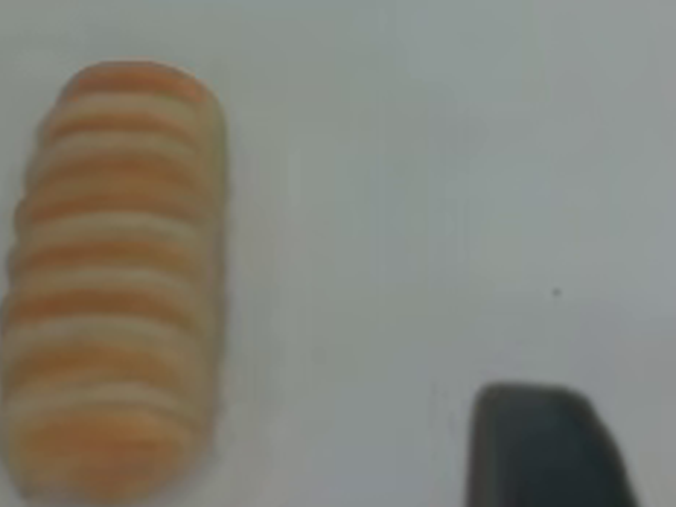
Q: Hey, how wide's the bread?
A: 6.2 centimetres
